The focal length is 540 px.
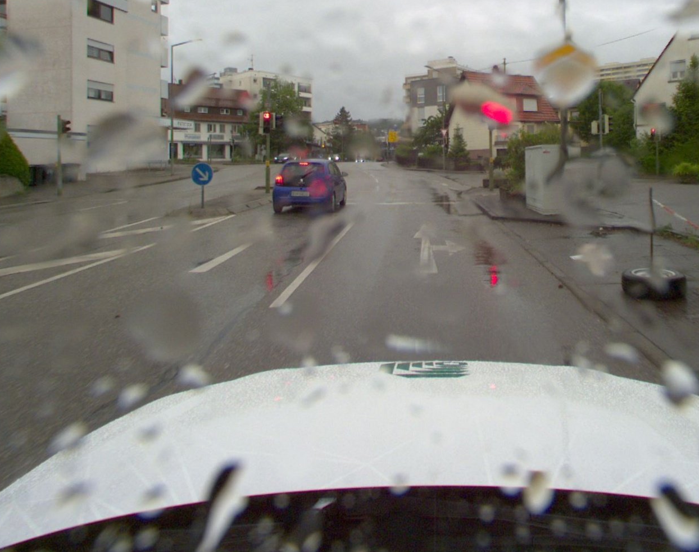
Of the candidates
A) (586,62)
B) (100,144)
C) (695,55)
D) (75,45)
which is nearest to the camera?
(586,62)

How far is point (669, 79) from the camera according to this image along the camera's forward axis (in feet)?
109

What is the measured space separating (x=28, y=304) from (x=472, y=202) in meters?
12.4

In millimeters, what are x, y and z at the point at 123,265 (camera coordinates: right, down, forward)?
(-3188, -220, 8494)

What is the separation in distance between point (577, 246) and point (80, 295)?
669cm

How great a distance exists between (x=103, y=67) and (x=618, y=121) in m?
38.9

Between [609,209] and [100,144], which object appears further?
[100,144]

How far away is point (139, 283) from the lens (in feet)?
23.3

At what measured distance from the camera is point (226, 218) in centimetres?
1357

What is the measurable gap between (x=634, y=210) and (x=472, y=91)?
39.5 m

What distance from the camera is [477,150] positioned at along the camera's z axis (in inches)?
1877

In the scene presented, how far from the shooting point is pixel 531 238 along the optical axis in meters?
9.23

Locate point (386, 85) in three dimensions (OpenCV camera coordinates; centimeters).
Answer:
(528, -2633, 7350)

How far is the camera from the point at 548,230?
9.85 metres

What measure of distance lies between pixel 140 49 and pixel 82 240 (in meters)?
39.0

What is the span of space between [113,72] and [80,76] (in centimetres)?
305

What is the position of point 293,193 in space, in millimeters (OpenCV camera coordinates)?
(-1399, -2157, 14518)

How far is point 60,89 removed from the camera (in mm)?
35942

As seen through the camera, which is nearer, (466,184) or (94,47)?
(466,184)

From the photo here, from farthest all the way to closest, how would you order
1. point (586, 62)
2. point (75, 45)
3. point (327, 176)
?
point (75, 45), point (327, 176), point (586, 62)

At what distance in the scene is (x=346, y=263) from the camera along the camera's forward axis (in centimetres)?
794

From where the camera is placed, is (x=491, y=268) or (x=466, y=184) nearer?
(x=491, y=268)

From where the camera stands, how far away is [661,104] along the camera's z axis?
111 feet
